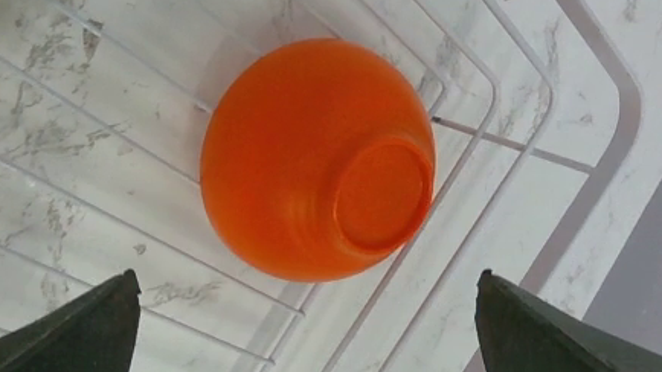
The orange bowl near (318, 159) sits 3.2in from the gripper's fingertips.
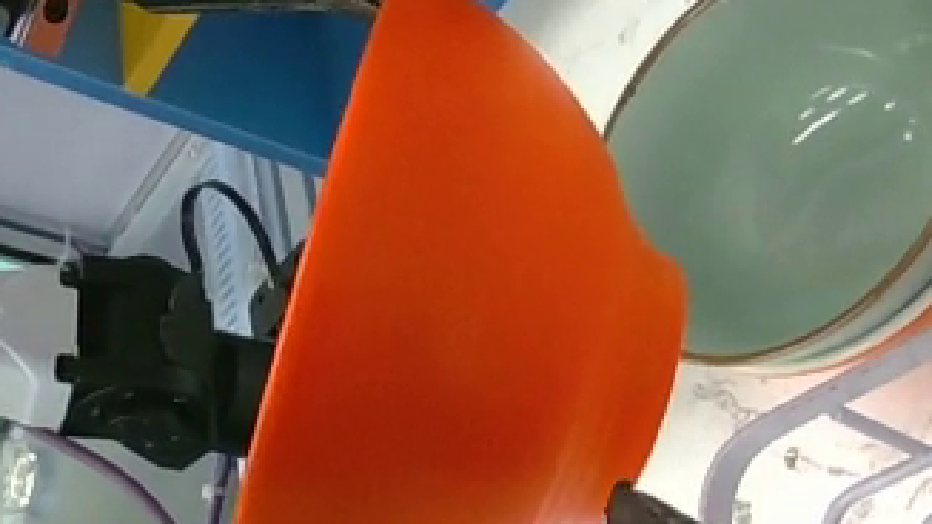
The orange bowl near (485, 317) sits 1.5in from the gripper's fingertips.
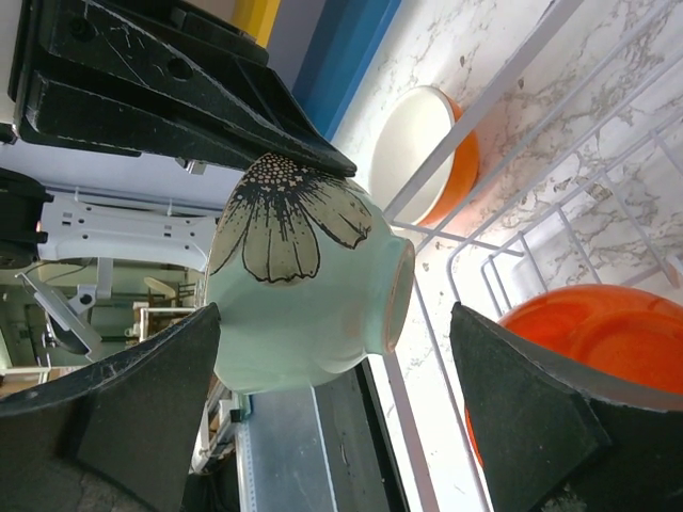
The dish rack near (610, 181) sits 7.8in from the gripper's fingertips.
